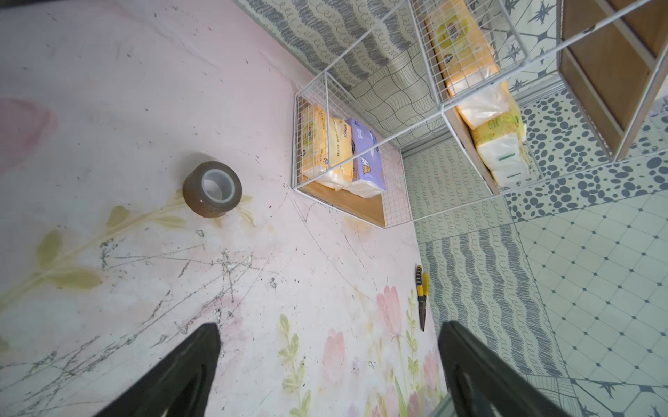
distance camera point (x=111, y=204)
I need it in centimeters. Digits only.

21.0

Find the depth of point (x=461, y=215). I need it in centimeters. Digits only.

77.1

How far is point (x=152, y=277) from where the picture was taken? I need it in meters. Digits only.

0.218

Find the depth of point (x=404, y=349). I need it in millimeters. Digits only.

518

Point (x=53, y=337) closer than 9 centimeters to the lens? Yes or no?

no

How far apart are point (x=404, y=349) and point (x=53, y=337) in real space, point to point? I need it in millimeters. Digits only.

548

